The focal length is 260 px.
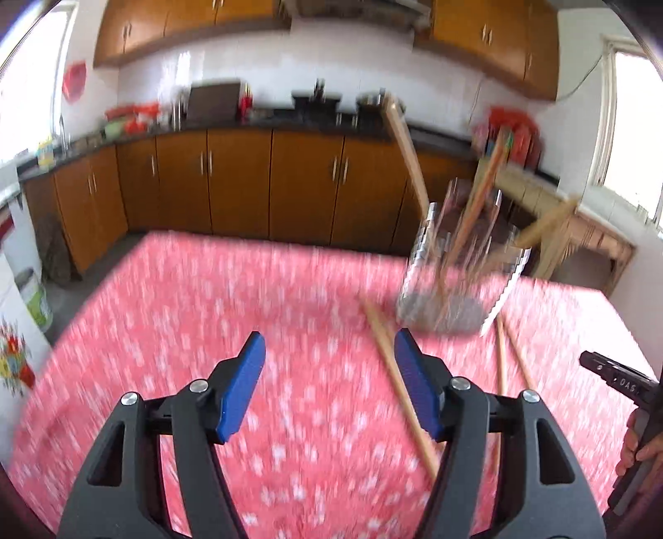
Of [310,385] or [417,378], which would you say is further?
[310,385]

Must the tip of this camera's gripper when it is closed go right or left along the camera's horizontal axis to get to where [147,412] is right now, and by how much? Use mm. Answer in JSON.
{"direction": "left", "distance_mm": 60}

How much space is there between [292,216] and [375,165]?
55.3 cm

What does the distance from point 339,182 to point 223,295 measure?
3.800ft

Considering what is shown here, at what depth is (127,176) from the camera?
1233mm

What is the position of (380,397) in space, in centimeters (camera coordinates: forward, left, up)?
(22.4, -4.8, -12.5)

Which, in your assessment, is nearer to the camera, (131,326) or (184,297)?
(131,326)

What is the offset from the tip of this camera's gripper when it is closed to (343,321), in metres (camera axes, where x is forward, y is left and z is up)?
(0.175, -0.015, -0.027)

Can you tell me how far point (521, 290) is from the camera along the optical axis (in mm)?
411

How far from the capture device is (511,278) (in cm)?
26.6

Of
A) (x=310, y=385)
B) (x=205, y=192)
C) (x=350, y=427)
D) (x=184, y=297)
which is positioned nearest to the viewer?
(x=350, y=427)

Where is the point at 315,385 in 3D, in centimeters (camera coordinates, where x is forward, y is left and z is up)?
(22.9, 1.5, -11.2)

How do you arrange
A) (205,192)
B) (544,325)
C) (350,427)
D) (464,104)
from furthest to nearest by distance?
(464,104), (205,192), (544,325), (350,427)

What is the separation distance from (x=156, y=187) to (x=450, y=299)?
67.72 inches

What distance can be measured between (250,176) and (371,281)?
118.4 centimetres

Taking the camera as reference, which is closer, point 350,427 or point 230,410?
point 230,410

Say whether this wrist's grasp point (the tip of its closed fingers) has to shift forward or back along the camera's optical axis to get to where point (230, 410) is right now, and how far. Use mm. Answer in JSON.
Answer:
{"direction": "back", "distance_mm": 64}

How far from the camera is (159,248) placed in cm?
36.7

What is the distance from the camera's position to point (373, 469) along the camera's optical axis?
0.532ft

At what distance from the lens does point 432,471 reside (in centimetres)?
15.6

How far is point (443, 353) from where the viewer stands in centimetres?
27.5

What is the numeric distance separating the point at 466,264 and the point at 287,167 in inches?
48.03

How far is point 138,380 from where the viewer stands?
18.7 cm

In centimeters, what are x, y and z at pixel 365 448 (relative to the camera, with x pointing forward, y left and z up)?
(17.9, -3.0, -15.3)

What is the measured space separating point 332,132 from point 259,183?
0.49 m

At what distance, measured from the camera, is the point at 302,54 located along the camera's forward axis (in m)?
1.31

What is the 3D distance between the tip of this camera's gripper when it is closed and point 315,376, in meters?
0.13
